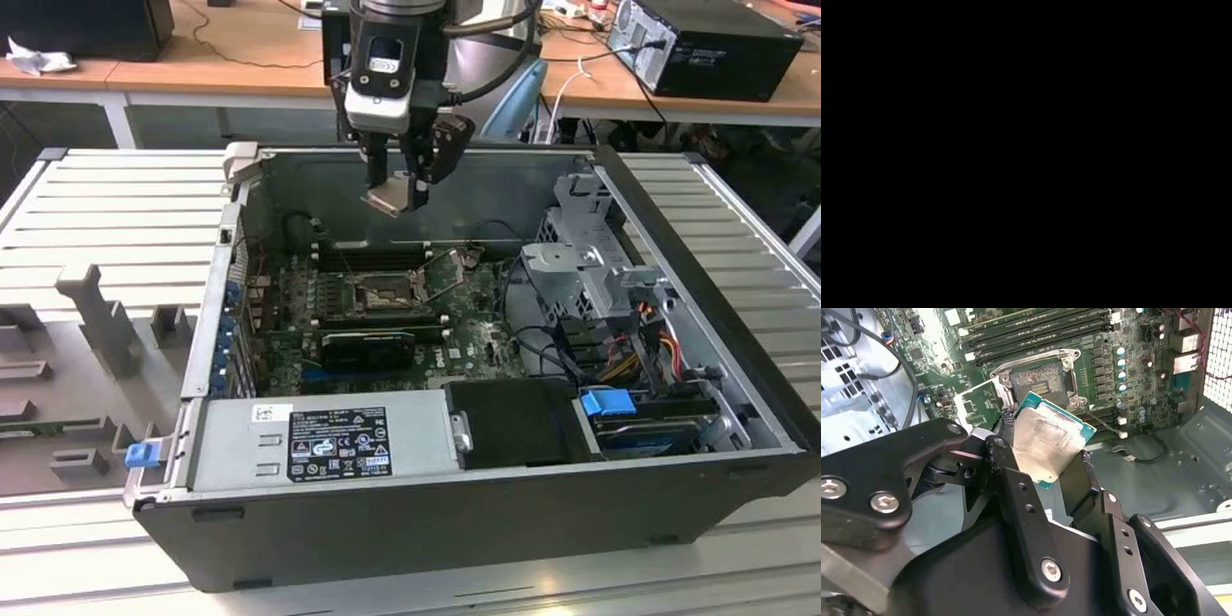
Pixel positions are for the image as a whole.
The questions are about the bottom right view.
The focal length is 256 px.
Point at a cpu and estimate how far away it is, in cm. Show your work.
Position in the image: (1049, 439)
Edge pixels: (1013, 423), (1071, 459)
Size in the image = sqrt((1071 - 1013)^2 + (459 - 423)^2) = 68 px
Physical size: about 4.1 cm
Distance from the camera = focal length * physical size / size in the image = 256 * 4.1 / 68 = 15.4 cm
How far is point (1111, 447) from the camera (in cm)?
33.0
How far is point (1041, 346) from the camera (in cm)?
26.7
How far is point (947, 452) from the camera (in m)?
0.098
